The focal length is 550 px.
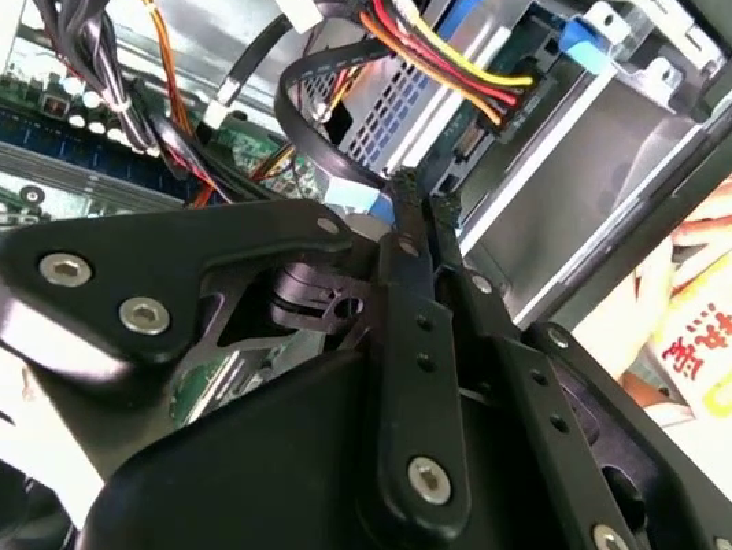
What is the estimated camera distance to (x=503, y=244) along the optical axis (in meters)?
0.28

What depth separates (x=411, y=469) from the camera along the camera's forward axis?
0.06 metres

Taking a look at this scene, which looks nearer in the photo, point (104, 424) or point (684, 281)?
point (104, 424)

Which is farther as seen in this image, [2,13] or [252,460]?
[2,13]

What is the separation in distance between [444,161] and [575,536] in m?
0.14

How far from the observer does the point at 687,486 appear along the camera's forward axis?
0.283 ft

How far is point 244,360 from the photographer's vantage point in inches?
12.47

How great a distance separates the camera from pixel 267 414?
7.2cm

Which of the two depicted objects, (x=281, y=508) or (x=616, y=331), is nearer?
(x=281, y=508)

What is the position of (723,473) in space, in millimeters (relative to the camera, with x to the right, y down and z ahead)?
(408, 227, 622)

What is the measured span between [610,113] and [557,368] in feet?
0.56

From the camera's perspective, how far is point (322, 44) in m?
0.27

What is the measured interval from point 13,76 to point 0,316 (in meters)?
0.24

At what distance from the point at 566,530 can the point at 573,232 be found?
19.7 centimetres

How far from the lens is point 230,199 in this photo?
0.25 meters

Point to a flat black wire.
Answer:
(306,130)

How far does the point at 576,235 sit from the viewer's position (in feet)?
0.79

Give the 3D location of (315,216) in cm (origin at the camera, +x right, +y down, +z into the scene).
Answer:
(-1.0, -1.2, 11.3)
